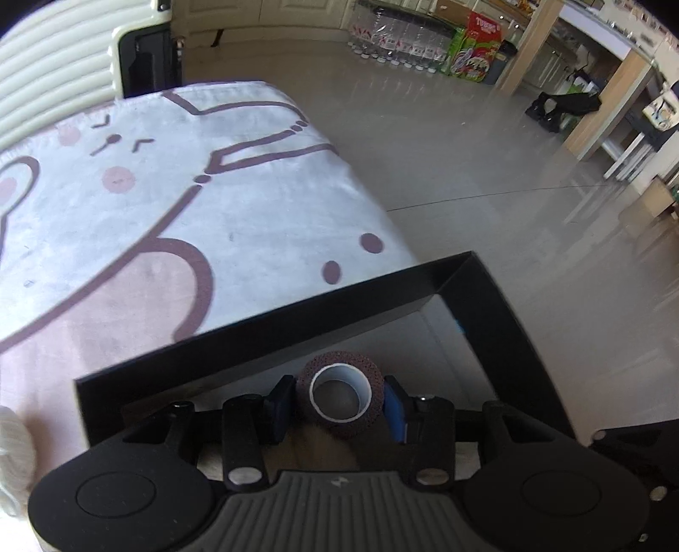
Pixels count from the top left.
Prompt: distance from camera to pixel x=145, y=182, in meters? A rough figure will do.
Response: 0.22

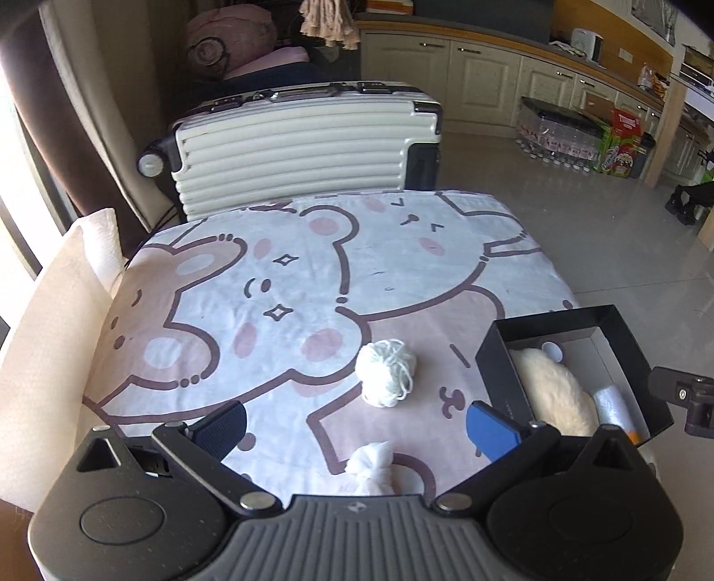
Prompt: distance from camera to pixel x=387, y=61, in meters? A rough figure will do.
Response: 1.02

